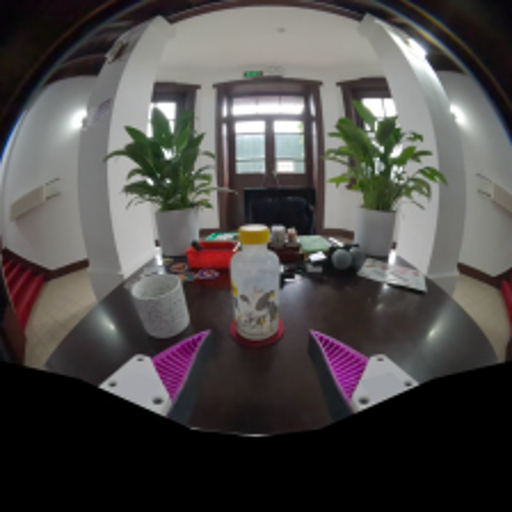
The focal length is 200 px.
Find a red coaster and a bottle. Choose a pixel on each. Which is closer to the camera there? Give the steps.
Red coaster: at (234, 332), depth ≈ 30.0 cm
Bottle: at (254, 270), depth ≈ 24.7 cm
Depths: 24.7 < 30.0
Closer: bottle
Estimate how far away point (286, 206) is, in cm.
102.2
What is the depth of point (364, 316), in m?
0.319
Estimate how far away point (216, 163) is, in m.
3.134
